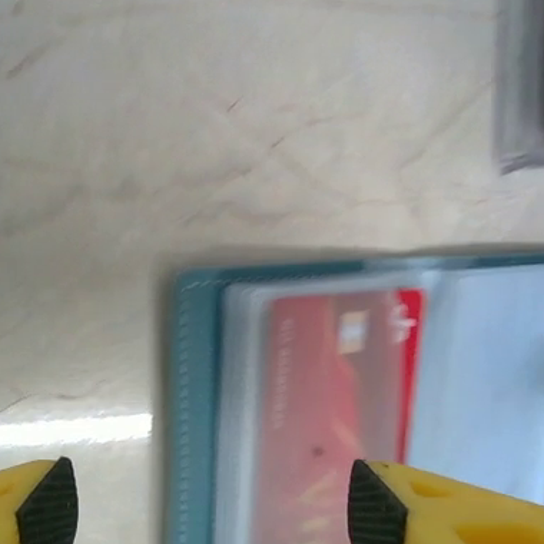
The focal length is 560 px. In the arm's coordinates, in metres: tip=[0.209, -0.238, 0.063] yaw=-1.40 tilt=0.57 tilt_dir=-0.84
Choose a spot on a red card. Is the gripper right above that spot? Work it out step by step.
Red card: pixel (341, 351)
Where the gripper would land: (117, 399)
Error right in the picture ≈ 0.055 m
Error up in the picture ≈ 0.008 m
Picture right, in the arm's axes = (cos(yaw), sin(yaw)) = (cos(-1.40), sin(-1.40)) = (0.170, -0.985)
Picture up, in the arm's axes = (-sin(yaw), cos(yaw)) = (0.985, 0.170)
Move = error right × picture right + error up × picture up = 0.055 × (0.170, -0.985) + 0.008 × (0.985, 0.170) = (0.017, -0.053) m
New position = tip + move = (0.209, -0.238) + (0.017, -0.053) = (0.226, -0.291) m
Length of the move = √(0.017² + (-0.053)²) = 0.056 m
Lined up (within 0.02 m)? 0.056 ≥ 0.02, so no
